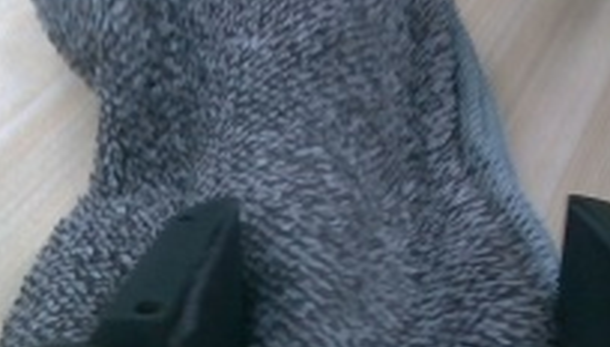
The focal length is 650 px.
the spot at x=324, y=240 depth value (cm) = 9.2
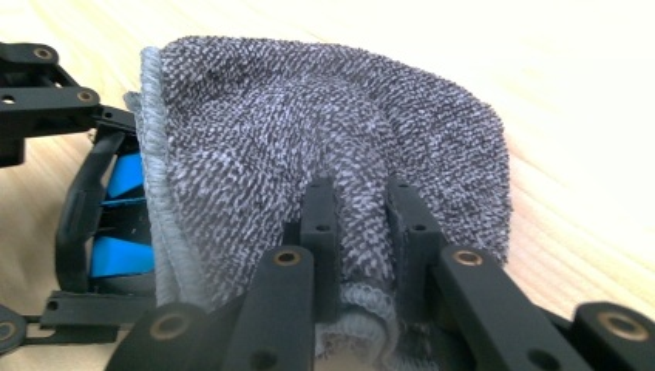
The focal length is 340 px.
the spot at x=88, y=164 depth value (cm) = 13.3
